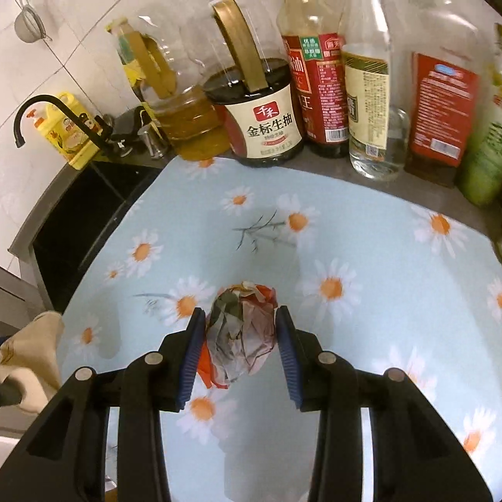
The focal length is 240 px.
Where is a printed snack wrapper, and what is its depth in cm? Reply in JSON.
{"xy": [239, 342], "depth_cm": 10.2}
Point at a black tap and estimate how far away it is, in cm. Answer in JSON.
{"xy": [94, 136], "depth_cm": 48.5}
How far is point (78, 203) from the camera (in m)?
0.575
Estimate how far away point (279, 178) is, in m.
0.260
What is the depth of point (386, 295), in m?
0.163
